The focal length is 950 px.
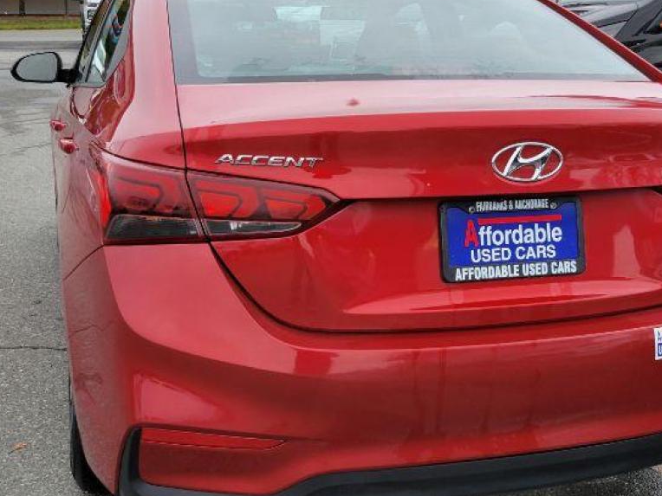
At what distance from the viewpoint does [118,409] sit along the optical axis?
6.75 ft

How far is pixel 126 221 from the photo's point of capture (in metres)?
2.01

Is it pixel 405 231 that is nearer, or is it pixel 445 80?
pixel 405 231

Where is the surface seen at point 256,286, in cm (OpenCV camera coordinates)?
(-15, 8, 196)

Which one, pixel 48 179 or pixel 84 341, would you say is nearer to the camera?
pixel 84 341

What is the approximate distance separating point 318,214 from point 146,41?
0.85 m

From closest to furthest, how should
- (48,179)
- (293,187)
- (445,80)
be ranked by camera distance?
(293,187) → (445,80) → (48,179)

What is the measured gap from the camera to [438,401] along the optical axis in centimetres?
201

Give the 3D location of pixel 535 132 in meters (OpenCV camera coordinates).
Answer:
(0.44, -0.25, 2.04)

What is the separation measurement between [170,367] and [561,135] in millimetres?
975

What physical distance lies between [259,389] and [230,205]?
1.26 ft

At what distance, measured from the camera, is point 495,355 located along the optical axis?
2028mm

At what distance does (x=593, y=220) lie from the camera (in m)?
2.11

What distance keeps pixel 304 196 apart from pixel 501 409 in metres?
0.63

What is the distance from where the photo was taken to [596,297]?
83.2 inches

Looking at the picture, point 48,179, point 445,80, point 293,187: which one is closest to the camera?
point 293,187

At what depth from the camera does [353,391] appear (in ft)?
6.46

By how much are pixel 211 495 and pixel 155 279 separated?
1.57ft

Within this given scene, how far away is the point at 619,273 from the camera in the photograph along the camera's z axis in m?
2.14

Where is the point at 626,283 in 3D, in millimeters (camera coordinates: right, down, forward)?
(668, 80, 2142)

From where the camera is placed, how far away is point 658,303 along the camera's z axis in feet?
7.14

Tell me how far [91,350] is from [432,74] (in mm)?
1093

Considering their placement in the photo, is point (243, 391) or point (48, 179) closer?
point (243, 391)
